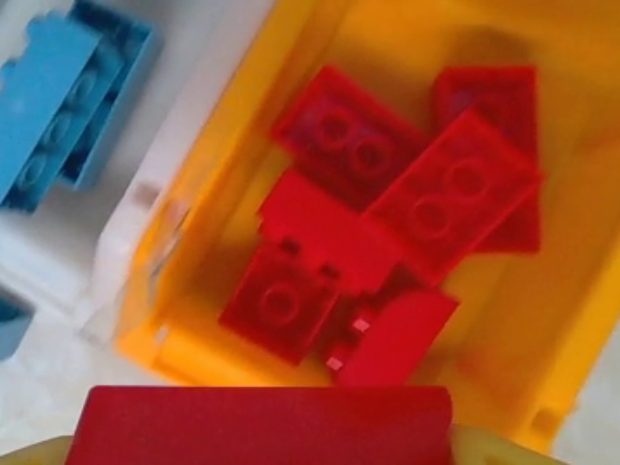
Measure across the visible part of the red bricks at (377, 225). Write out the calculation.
Actual size ≈ 9.2 cm
Endpoints: (259, 225), (539, 225)
Size in pixels = 539 − 259 = 280 px
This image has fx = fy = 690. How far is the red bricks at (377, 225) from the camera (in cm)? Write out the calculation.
Distance = focal length × actual size ÷ size in pixels = 690 × 9.2 ÷ 280 = 22.7 cm
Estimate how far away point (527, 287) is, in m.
0.22
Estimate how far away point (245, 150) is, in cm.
20.5
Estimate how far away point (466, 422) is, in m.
0.21
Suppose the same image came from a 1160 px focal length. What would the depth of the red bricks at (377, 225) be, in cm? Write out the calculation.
Distance = focal length × actual size ÷ size in pixels = 1160 × 9.2 ÷ 280 = 38.1 cm
